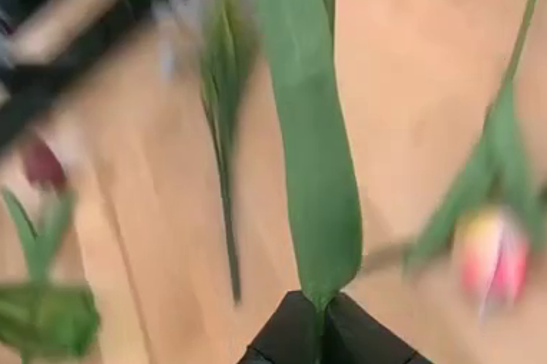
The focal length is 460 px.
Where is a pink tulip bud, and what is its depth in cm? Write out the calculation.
Pixel: (491, 241)
Edge pixels: (491, 207), (491, 301)
Apparent size = 301 - 207 = 94 px
True size: about 4.8 cm
Depth = focal length * true size / apparent size = 460 * 4.8 / 94 = 23.5 cm
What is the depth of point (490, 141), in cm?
24.4
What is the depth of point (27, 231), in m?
0.462
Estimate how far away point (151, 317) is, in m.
0.347
